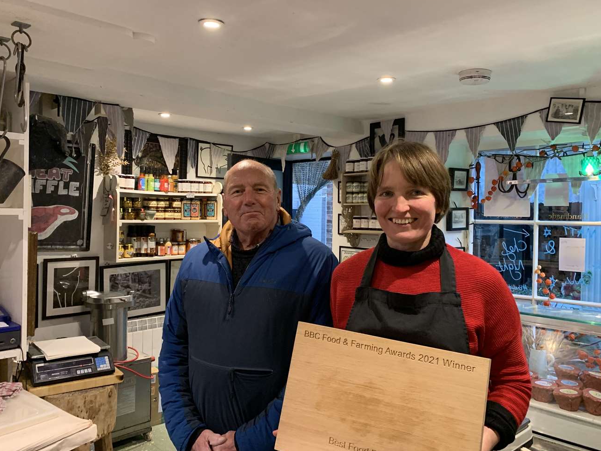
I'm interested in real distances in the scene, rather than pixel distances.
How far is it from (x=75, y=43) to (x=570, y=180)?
3326 millimetres

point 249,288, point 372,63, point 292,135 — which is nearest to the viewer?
point 249,288

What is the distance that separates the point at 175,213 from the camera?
430 centimetres

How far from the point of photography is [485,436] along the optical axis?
1109 millimetres

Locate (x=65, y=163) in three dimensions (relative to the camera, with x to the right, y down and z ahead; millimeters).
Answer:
(-1776, -467, 3676)

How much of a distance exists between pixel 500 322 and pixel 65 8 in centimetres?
202

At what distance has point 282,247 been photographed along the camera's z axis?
1.65 m

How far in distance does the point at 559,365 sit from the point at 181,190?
3300mm

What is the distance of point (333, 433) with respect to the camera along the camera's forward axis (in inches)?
43.9

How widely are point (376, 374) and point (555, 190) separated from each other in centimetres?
339

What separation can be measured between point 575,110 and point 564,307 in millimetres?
1534

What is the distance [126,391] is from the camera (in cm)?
348

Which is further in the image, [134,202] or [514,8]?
[134,202]

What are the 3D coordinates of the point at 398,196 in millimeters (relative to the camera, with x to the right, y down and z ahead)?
(243, -73, 1222)

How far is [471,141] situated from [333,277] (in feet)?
9.32

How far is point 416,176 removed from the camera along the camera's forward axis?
3.95 ft

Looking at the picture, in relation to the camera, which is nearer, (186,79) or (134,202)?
(186,79)

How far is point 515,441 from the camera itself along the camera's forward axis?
275cm

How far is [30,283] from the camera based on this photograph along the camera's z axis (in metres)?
2.27

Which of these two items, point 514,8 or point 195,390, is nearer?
point 195,390

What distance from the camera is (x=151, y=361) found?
3.70 metres

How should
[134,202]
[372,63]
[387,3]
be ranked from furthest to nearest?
[134,202] → [372,63] → [387,3]

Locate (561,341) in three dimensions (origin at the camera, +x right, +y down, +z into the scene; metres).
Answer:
(1.87, 0.83, 3.53)
